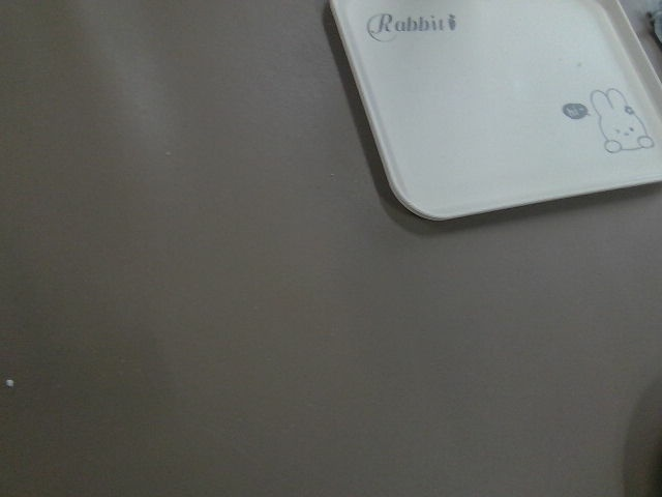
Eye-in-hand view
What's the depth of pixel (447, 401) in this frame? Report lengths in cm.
I'd estimate 30.9 cm.

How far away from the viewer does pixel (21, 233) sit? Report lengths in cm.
It's about 27.3 cm away.

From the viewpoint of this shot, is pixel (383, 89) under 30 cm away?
no

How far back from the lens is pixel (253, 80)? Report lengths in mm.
Somewhere near 346 mm.

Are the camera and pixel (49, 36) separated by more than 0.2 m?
yes

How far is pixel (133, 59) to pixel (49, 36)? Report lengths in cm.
Approximately 5.4 cm.

